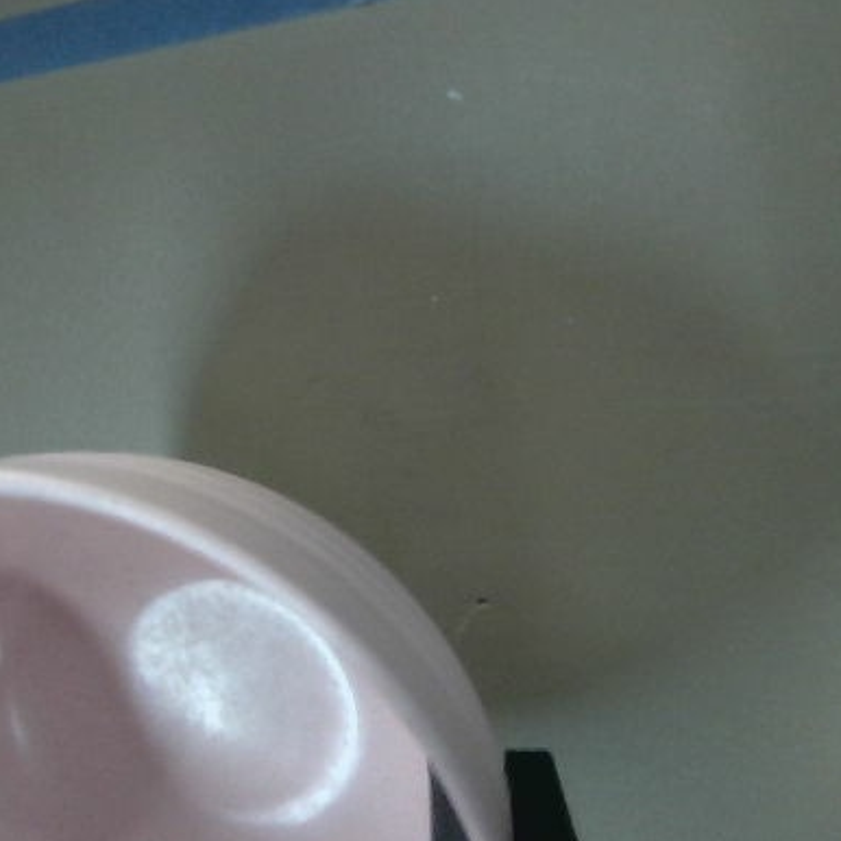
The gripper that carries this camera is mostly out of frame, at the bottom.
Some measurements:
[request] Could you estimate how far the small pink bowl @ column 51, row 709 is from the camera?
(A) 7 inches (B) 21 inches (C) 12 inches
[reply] (A) 7 inches
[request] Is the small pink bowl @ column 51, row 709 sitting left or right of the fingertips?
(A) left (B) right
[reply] (A) left
